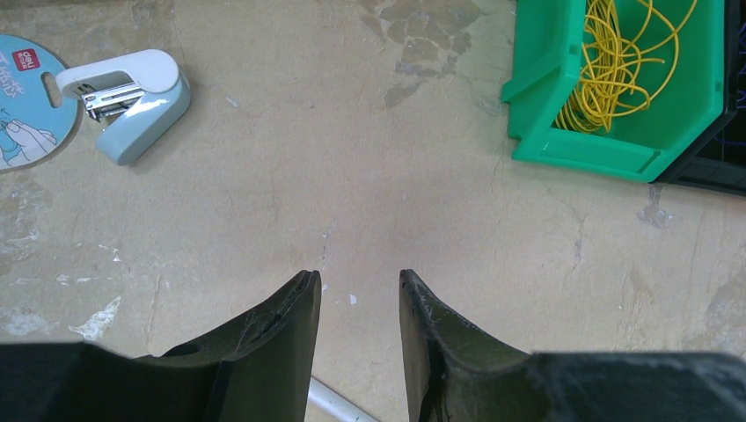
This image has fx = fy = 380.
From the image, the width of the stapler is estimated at 2.3 inches.
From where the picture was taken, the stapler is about 8.6 inches away.
